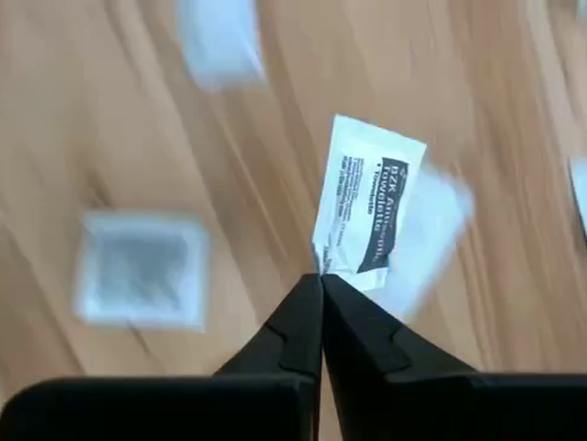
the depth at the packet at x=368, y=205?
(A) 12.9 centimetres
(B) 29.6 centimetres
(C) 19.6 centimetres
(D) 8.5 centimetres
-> A
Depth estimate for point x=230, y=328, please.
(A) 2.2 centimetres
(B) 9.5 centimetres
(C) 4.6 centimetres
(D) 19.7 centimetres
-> D
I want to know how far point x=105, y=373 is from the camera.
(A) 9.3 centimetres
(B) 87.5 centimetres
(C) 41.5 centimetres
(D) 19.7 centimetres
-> D
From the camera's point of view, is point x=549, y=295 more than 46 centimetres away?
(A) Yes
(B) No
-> B
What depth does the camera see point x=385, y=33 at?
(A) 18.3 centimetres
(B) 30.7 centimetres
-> A
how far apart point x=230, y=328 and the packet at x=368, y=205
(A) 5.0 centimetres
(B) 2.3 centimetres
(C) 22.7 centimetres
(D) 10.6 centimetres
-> D
